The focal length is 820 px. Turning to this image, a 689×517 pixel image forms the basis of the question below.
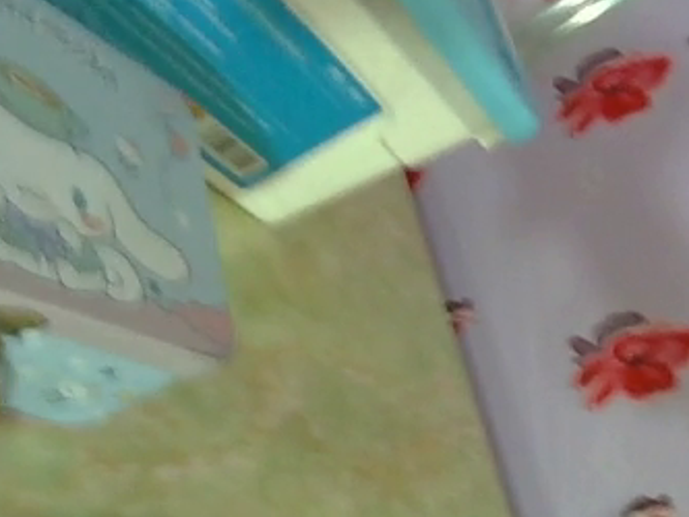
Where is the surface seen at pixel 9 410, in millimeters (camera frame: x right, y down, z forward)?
(-119, 54, 293)

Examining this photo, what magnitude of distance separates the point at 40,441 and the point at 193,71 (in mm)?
201

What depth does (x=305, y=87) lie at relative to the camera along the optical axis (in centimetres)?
43.3

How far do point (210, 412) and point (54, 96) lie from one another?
0.172 metres

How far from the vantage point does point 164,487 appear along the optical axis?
345 millimetres

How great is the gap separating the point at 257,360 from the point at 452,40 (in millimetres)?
196

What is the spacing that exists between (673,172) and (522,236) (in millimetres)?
155

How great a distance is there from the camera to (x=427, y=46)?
0.406m

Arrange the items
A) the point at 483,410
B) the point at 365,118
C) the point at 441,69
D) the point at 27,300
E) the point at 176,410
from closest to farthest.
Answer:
the point at 27,300
the point at 176,410
the point at 441,69
the point at 365,118
the point at 483,410

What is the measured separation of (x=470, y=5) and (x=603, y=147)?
1.360 ft

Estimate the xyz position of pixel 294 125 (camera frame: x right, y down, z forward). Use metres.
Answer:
(-0.026, -0.072, 0.454)

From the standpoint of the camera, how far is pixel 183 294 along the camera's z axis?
11.49 inches

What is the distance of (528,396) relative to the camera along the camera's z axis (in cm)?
75.4

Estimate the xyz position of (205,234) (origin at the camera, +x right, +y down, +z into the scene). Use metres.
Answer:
(-0.053, -0.009, 0.322)

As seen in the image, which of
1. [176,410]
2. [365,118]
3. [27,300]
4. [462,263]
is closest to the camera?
[27,300]

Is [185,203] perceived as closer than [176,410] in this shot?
Yes

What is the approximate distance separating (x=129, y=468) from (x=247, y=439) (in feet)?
0.280

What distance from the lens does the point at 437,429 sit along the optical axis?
0.615 meters

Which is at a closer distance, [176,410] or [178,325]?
[178,325]

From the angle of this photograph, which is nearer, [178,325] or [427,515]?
[178,325]

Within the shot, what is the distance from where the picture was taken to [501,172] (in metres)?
0.846

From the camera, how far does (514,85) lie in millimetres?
432

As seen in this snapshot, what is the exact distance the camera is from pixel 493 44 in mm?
425
